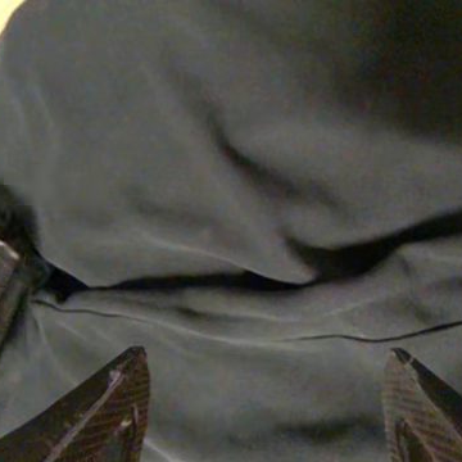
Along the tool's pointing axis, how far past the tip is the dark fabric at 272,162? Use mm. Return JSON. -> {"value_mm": 107}
